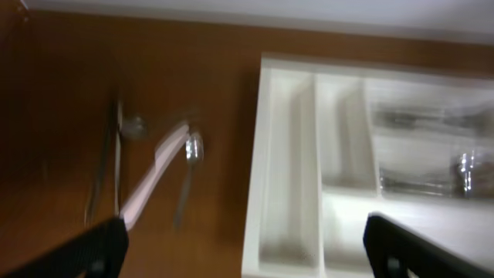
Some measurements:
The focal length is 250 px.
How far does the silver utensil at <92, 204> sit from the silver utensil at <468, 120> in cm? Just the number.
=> 65.0
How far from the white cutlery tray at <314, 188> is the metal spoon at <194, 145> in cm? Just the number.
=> 19.7
